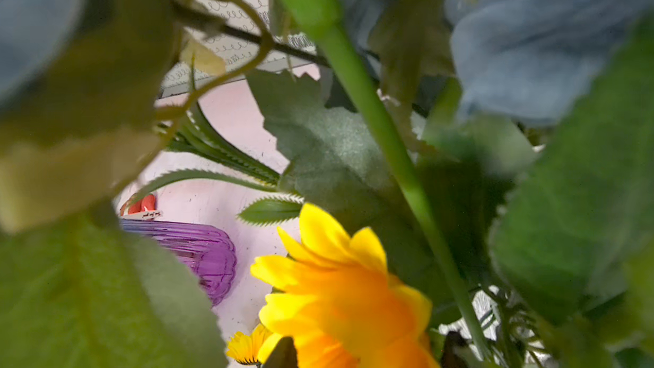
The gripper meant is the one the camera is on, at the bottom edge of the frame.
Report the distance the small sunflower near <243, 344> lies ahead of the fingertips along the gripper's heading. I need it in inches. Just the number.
8
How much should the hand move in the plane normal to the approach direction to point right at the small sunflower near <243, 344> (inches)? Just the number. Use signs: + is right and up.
[-5, -11]
